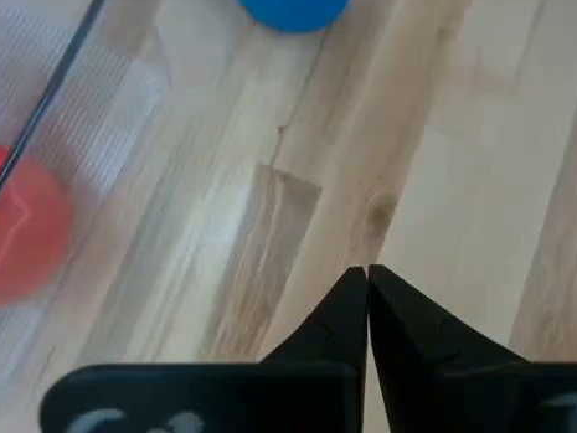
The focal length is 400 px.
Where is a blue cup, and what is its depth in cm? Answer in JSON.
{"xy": [293, 9], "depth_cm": 21.3}
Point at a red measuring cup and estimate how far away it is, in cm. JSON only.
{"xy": [15, 253], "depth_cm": 17.4}
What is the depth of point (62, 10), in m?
0.233
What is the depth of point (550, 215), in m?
0.240
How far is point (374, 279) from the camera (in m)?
0.095
